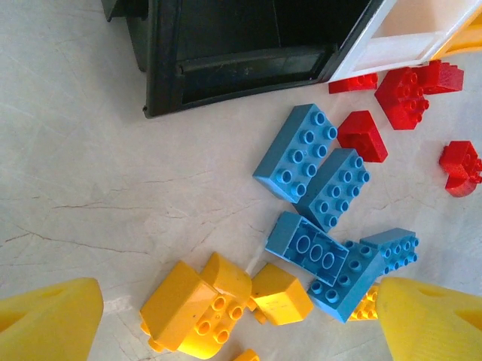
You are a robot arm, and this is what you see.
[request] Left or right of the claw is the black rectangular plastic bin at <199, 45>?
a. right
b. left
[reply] b
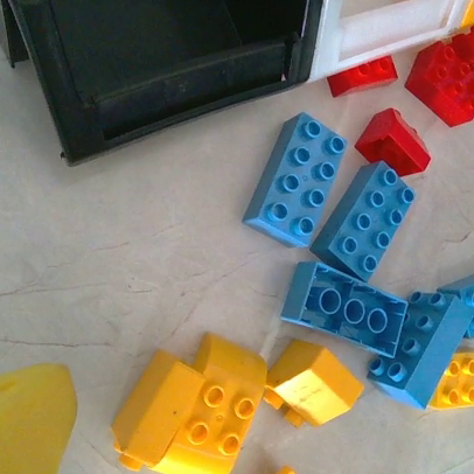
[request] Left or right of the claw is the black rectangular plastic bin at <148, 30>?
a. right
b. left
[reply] b
